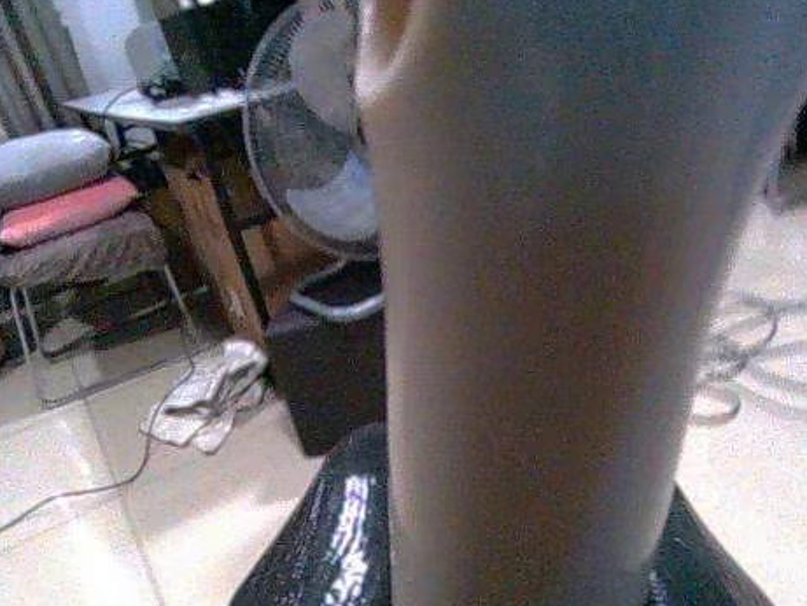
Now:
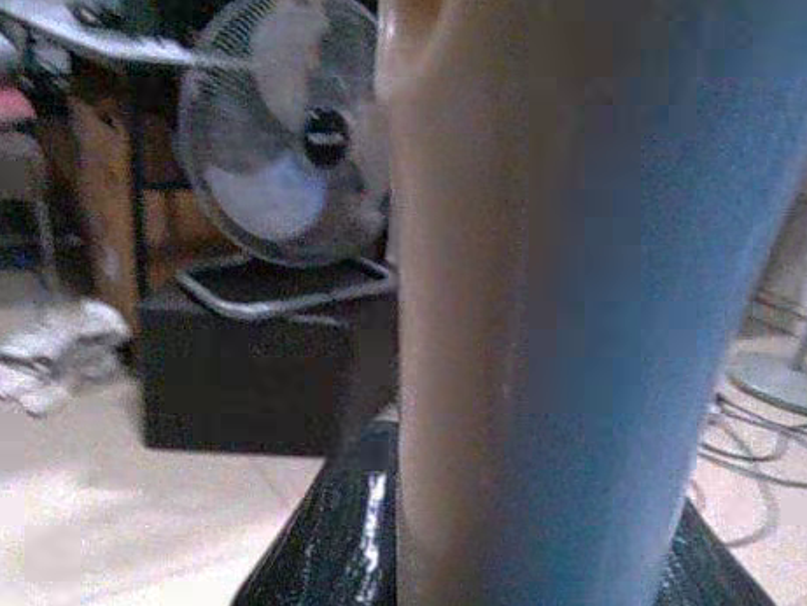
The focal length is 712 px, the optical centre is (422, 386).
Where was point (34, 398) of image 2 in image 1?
[204, 438]
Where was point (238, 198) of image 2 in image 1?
[320, 210]
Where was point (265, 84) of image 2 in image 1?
[312, 98]
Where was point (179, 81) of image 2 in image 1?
[240, 123]
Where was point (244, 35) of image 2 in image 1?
[284, 59]
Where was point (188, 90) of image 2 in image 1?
[249, 128]
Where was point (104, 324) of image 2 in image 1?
[244, 358]
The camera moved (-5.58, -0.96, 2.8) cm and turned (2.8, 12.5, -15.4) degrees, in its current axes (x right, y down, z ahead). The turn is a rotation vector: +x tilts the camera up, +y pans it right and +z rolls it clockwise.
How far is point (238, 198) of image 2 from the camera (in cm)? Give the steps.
Match in image 1: (320, 210)
Lens distortion: small
Corrected for the turn = (320, 210) rotated by (-2.8, -12.5, 15.4) degrees = (207, 196)
Parallax in x = 207 − 238 = -31 px
Pixels from centre = 207 − 422 = -215 px
Depth = (focal length × move right − pixels from centre × move ahead) / parallax = (712 × (-5.58) − (-215) × 2.8) / (-31) = (-3972.96 − (-602)) / (-31) = -3370.96 / (-31) = 108.7 cm
